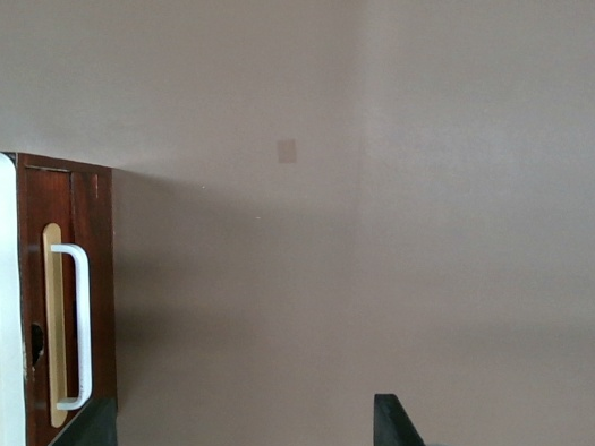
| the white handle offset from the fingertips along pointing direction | 0.268 meters. |
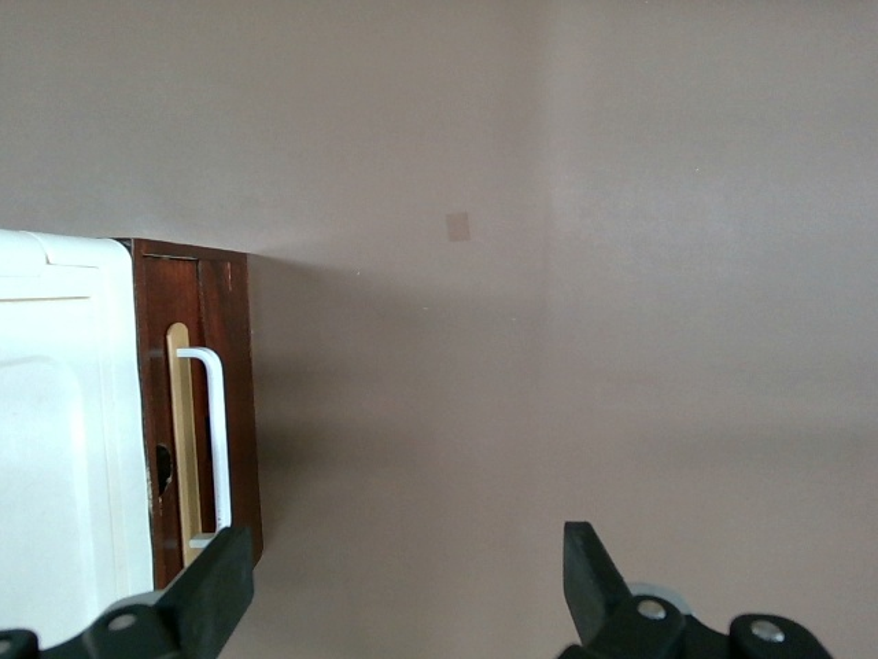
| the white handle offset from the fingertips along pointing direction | 0.268 meters. |
